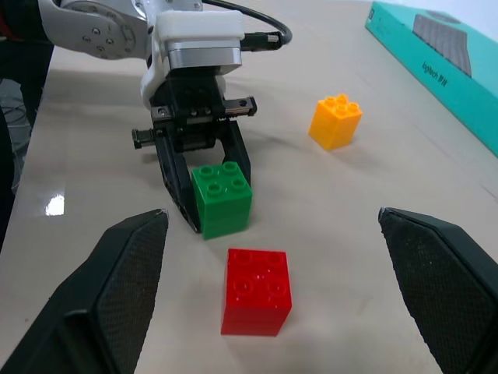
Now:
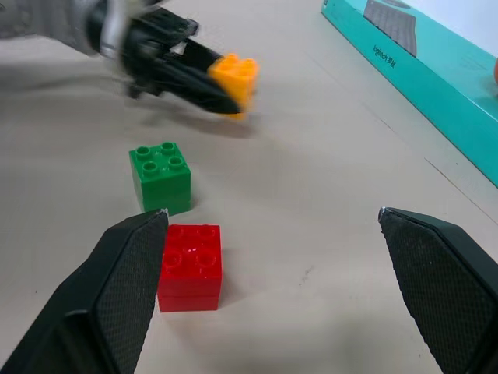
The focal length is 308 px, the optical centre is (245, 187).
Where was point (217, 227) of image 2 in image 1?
[284, 253]
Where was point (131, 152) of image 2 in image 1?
[194, 171]
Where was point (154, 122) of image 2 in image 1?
hidden
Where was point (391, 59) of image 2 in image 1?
[442, 77]
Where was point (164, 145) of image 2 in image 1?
[226, 165]
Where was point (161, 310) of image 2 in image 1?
[223, 332]
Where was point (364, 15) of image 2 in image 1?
[413, 31]
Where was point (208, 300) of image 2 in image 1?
[269, 326]
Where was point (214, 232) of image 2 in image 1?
[282, 259]
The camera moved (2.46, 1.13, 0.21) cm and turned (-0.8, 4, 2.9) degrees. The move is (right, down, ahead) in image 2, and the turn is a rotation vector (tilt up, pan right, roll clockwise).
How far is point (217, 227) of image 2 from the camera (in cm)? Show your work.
Match in image 1: (284, 253)
Lens distortion: small
Without the rotation = (284, 253) rotated by (0.8, -4, -2.9) degrees = (265, 247)
Shift in x = 265 - 217 = 48 px
Pixels from centre = 265 - 245 = 20 px
Depth = (focal length * move right - pixels from centre * move ahead) / shift = (308 * 2.46 - 20 * 0.21) / 48 = (757.68 - 4.2) / 48 = 753.48 / 48 = 15.7 cm
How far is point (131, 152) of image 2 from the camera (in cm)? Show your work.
Match in image 1: (194, 171)
Lens distortion: small
Without the rotation = (194, 171) rotated by (0.8, -4, -2.9) degrees = (171, 170)
Shift in x = 171 - 131 = 40 px
Pixels from centre = 171 - 245 = -74 px
Depth = (focal length * move right - pixels from centre * move ahead) / shift = (308 * 2.46 - (-74) * 0.21) / 40 = (757.68 - (-15.54)) / 40 = 773.22 / 40 = 19.3 cm
